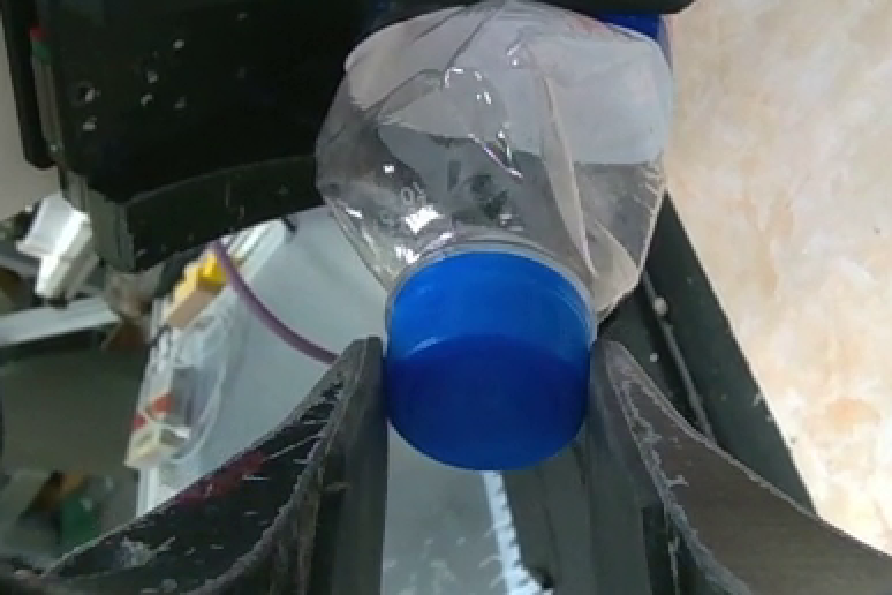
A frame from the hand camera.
Depth of the blue cap from the viewer?
a) 13.8 inches
b) 8.5 inches
c) 22.5 inches
d) 5.2 inches
d) 5.2 inches
What width must the gripper clear to close on the blue cap?
a) 5.1 inches
b) 1.1 inches
c) 11.2 inches
d) 2.3 inches
b) 1.1 inches
